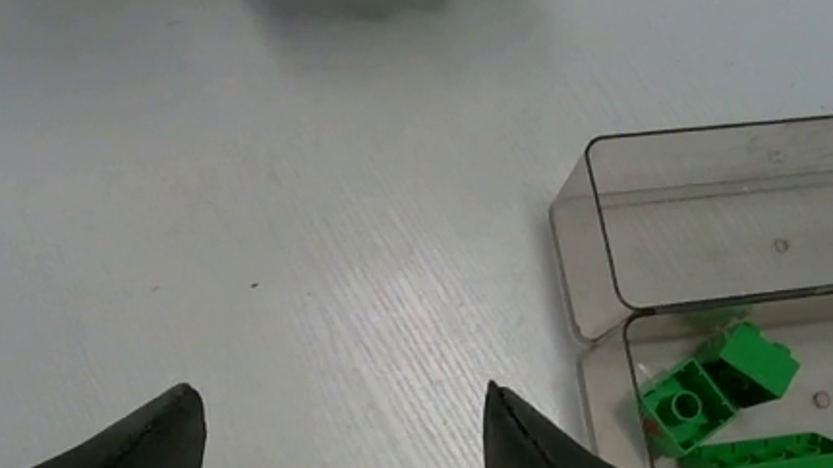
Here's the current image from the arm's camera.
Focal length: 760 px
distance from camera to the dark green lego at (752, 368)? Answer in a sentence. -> The distance between the lens and the dark green lego at (752, 368) is 12.7 inches.
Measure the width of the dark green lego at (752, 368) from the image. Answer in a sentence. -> From the image, the width of the dark green lego at (752, 368) is estimated at 1.2 inches.
